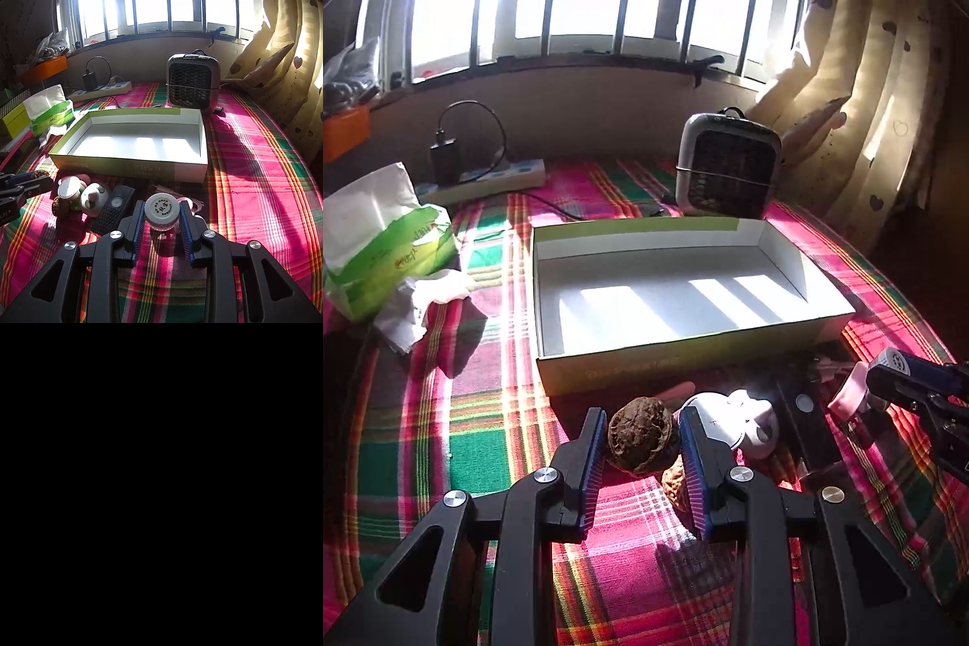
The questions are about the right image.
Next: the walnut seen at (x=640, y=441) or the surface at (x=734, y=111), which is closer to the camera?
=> walnut seen at (x=640, y=441)
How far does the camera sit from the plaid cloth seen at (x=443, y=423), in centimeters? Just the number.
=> 14.7
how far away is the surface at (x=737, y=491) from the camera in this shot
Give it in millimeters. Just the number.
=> 68
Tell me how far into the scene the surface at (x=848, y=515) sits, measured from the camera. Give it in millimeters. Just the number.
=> 51
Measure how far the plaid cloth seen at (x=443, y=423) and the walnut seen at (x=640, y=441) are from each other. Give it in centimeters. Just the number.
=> 13.0
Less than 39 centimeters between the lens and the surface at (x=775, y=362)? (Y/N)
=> Y
